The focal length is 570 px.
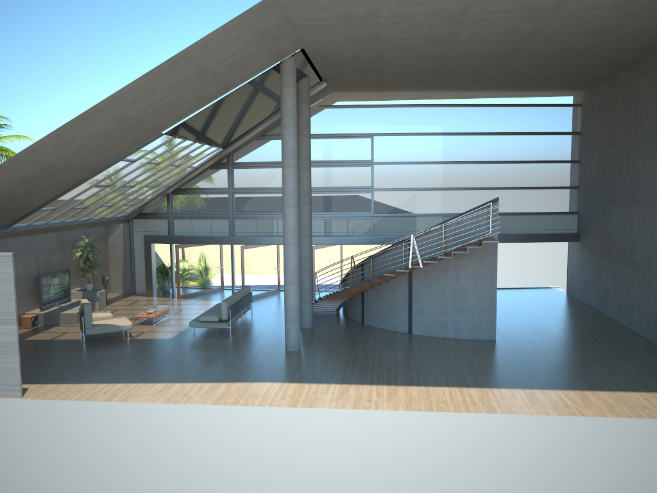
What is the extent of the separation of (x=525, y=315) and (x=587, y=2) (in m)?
9.76

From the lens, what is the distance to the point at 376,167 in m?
19.5

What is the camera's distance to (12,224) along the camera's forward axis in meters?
14.1

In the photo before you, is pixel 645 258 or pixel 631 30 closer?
pixel 631 30

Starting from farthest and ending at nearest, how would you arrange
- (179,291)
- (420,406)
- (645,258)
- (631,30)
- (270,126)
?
(179,291) → (270,126) → (645,258) → (631,30) → (420,406)

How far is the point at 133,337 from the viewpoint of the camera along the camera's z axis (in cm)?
1520

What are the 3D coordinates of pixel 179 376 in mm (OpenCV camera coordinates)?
(-3116, 2725, 11936)

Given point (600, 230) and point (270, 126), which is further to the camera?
point (270, 126)

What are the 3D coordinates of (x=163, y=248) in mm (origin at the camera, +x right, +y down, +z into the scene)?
(-11433, 111, 39374)

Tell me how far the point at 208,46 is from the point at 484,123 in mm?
11987

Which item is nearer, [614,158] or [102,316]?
[102,316]

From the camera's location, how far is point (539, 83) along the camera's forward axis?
17799mm

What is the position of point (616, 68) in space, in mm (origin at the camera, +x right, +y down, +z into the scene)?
(7946, -4917, 15712)

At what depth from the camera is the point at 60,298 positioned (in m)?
17.9

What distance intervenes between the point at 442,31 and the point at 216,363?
28.5ft

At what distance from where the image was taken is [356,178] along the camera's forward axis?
1952cm

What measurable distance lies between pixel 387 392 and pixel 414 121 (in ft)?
36.7

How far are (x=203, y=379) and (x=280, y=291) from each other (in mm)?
10106

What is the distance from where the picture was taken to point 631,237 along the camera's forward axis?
51.0 feet

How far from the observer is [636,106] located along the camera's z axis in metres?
15.2

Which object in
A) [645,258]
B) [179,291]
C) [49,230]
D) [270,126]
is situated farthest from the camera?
[179,291]

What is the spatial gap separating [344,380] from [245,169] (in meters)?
10.5

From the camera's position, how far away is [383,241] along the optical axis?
1943 cm
